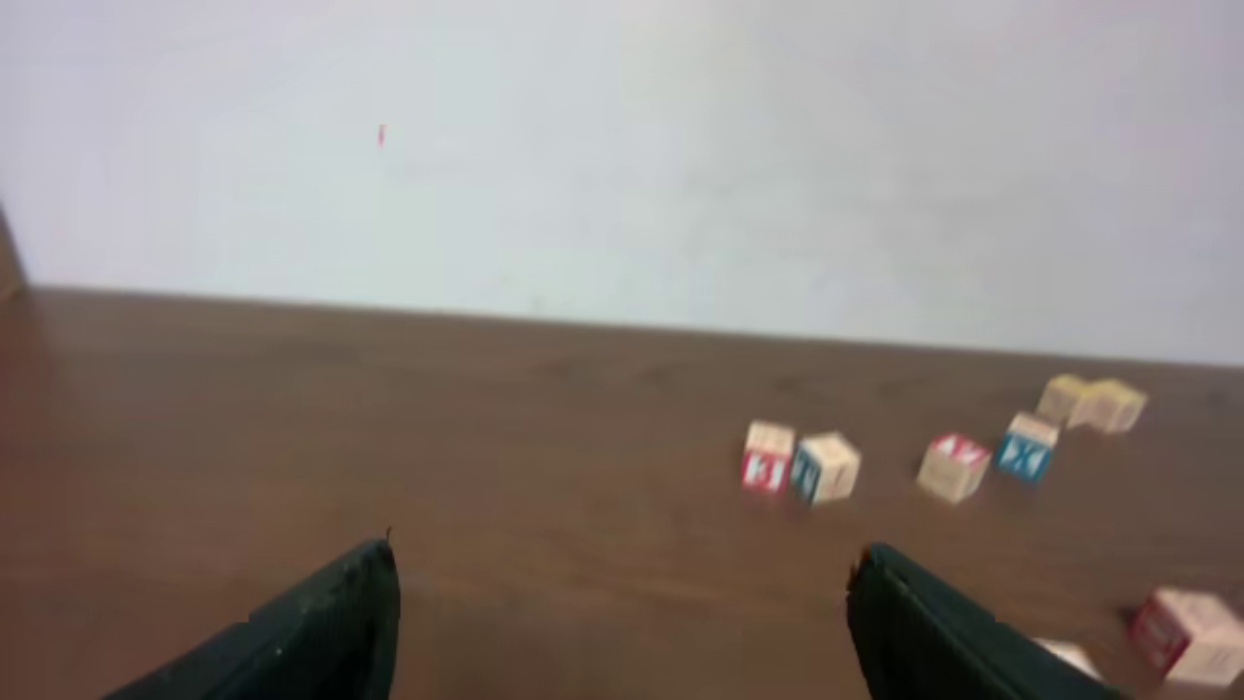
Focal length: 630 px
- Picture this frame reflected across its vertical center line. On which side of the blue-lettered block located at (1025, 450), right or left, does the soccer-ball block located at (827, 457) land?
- right
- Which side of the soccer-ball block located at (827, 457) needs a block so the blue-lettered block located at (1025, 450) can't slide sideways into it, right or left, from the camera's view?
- right
